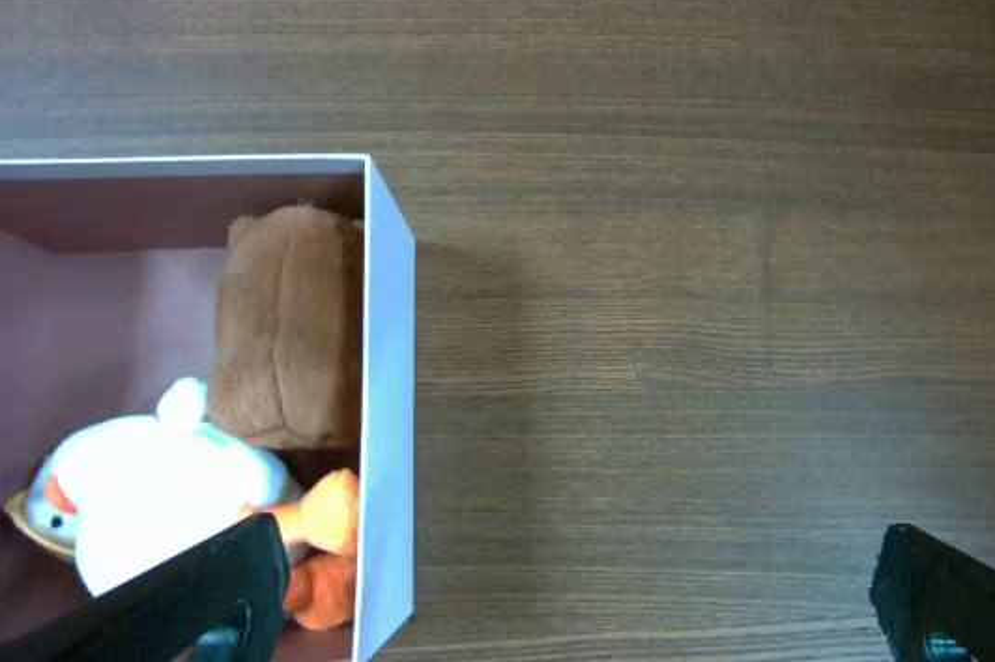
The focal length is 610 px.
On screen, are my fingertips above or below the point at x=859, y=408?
below
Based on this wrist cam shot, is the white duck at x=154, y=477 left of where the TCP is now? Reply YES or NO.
YES
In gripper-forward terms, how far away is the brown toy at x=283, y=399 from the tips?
0.132 metres
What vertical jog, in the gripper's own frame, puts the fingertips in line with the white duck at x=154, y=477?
0.082 metres down
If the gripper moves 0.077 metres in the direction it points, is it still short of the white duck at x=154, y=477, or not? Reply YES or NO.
YES
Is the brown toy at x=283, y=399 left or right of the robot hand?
left
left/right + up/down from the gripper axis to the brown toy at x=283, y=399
0.122 metres left, then 0.055 metres down
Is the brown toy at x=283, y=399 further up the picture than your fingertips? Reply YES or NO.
YES
